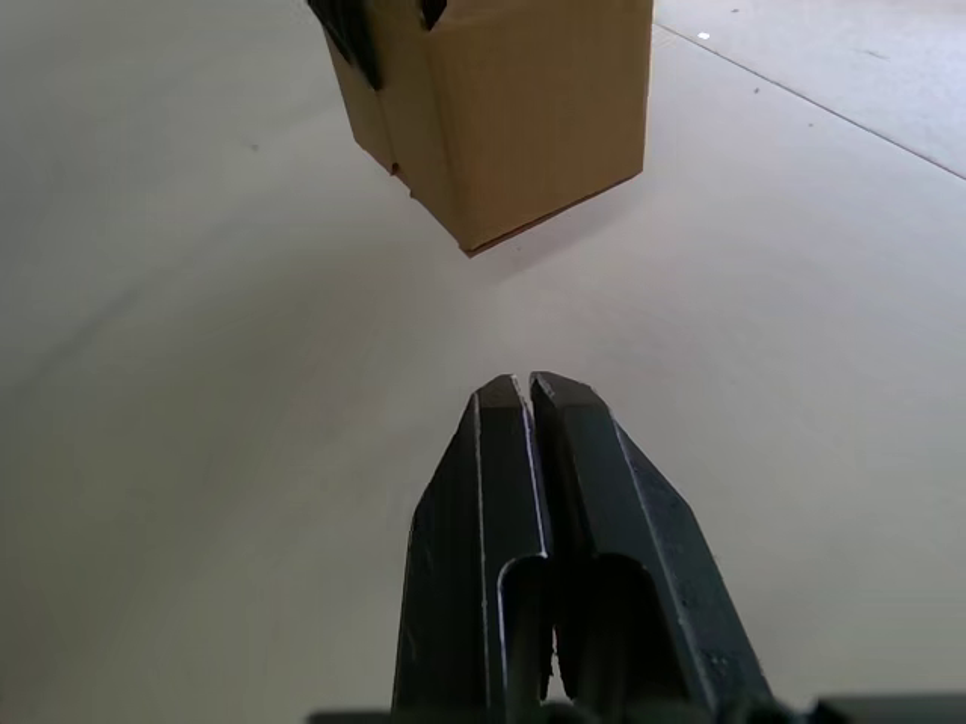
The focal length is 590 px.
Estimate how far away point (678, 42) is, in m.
0.30
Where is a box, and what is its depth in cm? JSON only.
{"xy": [504, 106], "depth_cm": 19.3}
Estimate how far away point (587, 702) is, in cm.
6.5
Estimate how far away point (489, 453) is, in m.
0.07
